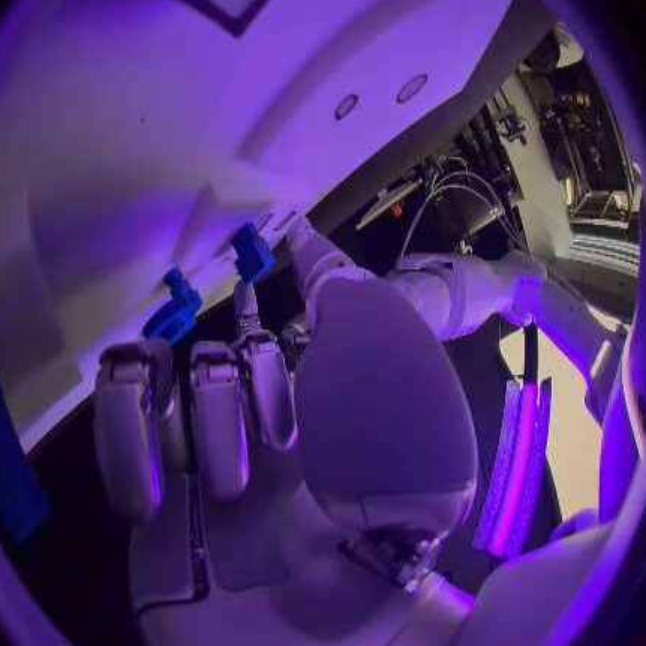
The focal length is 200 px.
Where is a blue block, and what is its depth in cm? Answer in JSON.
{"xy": [254, 258], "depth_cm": 11.8}
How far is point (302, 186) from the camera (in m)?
0.133
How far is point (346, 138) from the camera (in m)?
0.103
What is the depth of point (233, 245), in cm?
12.6
